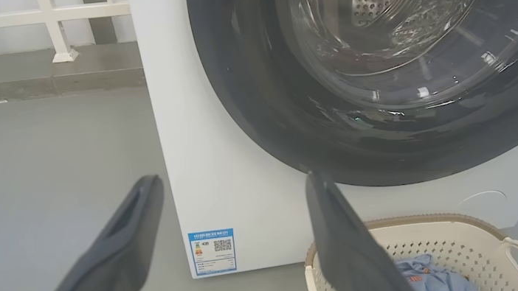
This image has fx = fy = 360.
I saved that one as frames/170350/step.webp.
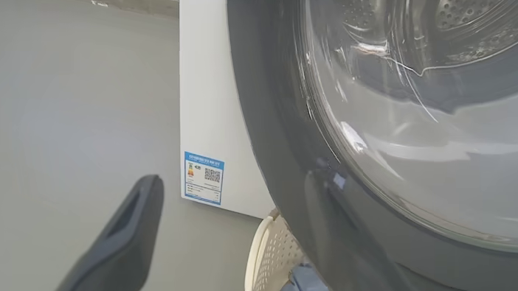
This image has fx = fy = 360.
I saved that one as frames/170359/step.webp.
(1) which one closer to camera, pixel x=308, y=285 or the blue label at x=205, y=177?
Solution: pixel x=308, y=285
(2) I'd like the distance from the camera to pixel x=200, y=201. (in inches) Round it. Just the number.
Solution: 25
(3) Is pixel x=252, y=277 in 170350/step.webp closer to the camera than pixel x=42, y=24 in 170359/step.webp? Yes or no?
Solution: Yes.
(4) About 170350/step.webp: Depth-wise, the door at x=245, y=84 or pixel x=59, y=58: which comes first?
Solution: door at x=245, y=84
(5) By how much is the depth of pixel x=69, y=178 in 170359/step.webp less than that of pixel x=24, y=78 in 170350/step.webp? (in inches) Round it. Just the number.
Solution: 13
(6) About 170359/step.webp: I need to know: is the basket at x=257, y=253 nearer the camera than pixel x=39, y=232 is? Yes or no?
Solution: Yes.
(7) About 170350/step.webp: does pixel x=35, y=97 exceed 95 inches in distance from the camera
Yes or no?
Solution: No.
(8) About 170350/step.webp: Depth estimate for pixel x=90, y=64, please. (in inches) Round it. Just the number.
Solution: 42
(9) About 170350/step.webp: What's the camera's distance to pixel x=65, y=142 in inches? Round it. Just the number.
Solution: 36
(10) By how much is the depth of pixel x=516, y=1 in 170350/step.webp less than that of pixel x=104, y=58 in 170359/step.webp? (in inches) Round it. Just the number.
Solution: 22
